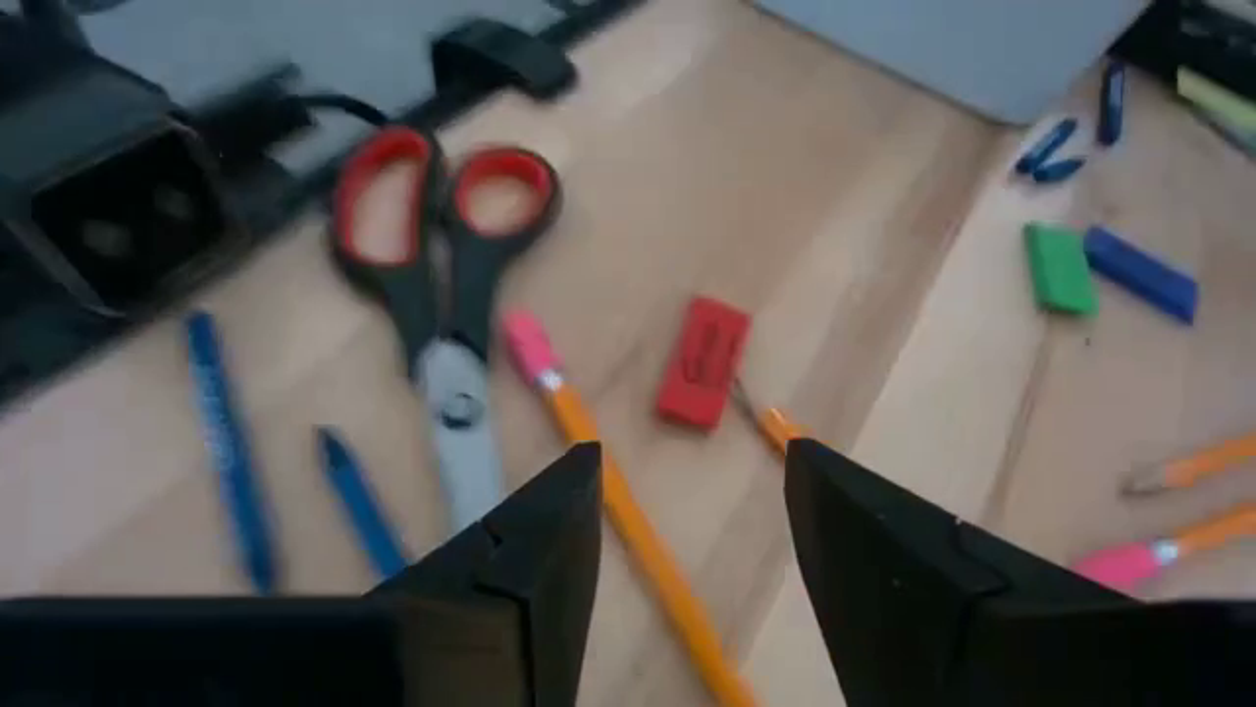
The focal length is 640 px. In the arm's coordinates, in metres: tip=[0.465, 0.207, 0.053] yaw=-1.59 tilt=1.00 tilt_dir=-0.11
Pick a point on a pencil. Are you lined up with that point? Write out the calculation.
Pencil: pixel (625, 513)
Spot straight below the gripper: (639, 574)
Offset right in the image: about -0.004 m
Offset up in the image: about 0.015 m
Image right, in the arm's axes = (cos(yaw), sin(yaw)) = (cos(-1.59), sin(-1.59)) = (-0.019, -1.000)
Image up, in the arm's axes = (-sin(yaw), cos(yaw)) = (1.000, -0.019)
Move = offset right * image right + offset up * image up = -0.004 * (-0.019, -1.000) + 0.015 * (1.000, -0.019) = (0.015, 0.004) m
New position = tip + move = (0.465, 0.207) + (0.015, 0.004) = (0.480, 0.211) m
Distance to move = sqrt(0.015^2 + 0.004^2) = 0.016 m
Lined up (within 0.02 m)? 0.016 < 0.02, so yes
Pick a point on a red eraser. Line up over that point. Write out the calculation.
Red eraser: pixel (701, 362)
Spot straight below the gripper: (639, 574)
Offset right in the image: about 0.019 m
Offset up in the image: about 0.064 m
Image right, in the arm's axes = (cos(yaw), sin(yaw)) = (cos(-1.59), sin(-1.59)) = (-0.019, -1.000)
Image up, in the arm's axes = (-sin(yaw), cos(yaw)) = (1.000, -0.019)
Move = offset right * image right + offset up * image up = 0.019 * (-0.019, -1.000) + 0.064 * (1.000, -0.019) = (0.064, -0.020) m
New position = tip + move = (0.465, 0.207) + (0.064, -0.020) = (0.529, 0.187) m
Distance to move = sqrt(0.064^2 + (-0.020)^2) = 0.067 m
Lined up already (within 0.02 m)? 0.067 >= 0.02, so no
